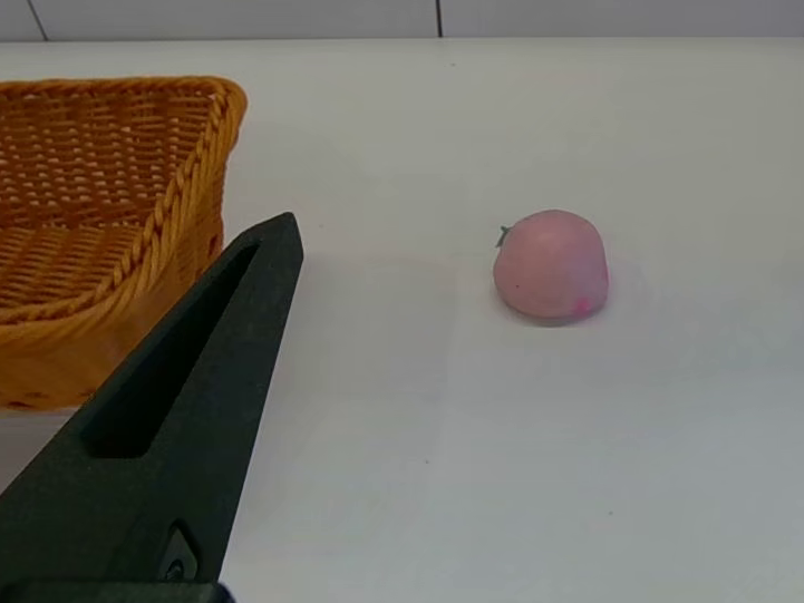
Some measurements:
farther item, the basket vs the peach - The basket.
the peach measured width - 6.3 centimeters.
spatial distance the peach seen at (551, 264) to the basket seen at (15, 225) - 36.1 centimeters.
